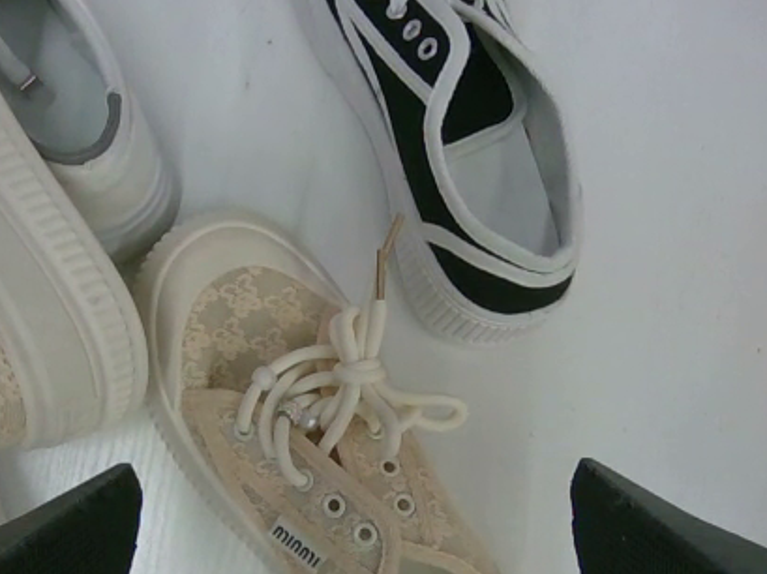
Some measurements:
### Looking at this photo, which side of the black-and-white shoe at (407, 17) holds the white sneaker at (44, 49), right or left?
left

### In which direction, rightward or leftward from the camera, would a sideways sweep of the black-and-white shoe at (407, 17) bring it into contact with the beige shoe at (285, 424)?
leftward

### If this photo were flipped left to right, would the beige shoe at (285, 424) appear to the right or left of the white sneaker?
left

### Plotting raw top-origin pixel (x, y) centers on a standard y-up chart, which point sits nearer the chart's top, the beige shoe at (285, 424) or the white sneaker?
the beige shoe

